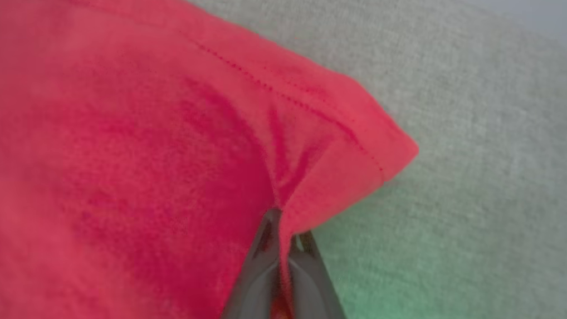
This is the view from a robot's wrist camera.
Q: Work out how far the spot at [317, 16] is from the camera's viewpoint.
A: 5.2in.
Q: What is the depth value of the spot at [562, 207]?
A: Maybe 4.8in.
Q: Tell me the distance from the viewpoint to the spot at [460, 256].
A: It's roughly 4.4in from the lens.
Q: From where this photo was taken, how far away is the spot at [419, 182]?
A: 4.5in.
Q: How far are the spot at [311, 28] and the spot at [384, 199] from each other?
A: Somewhere around 3.3in.
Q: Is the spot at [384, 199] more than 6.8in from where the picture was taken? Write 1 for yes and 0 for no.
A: 0
